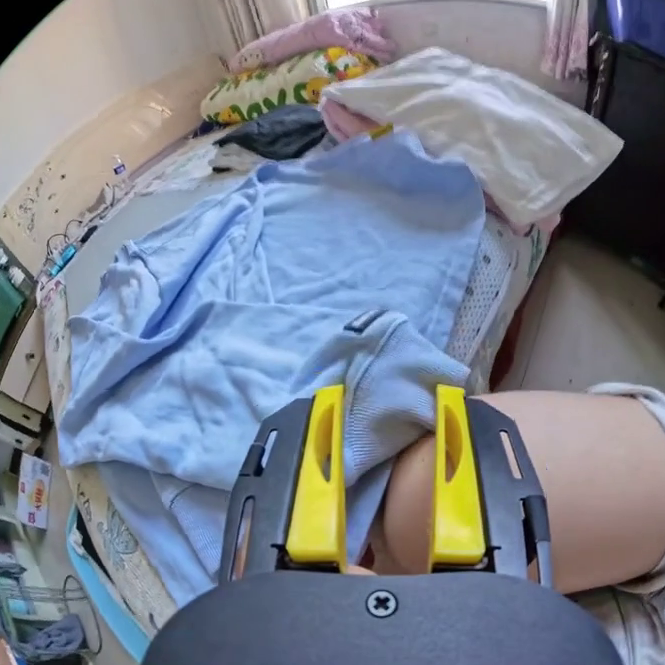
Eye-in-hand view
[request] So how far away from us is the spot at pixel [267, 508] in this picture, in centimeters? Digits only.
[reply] 6.7
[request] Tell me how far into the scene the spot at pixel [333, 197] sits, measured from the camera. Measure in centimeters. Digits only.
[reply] 36.1
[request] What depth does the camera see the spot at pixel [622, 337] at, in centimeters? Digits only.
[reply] 57.7
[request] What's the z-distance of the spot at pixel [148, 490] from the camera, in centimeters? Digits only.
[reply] 18.6
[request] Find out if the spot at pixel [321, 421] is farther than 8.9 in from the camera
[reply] No
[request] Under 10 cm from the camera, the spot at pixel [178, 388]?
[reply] No
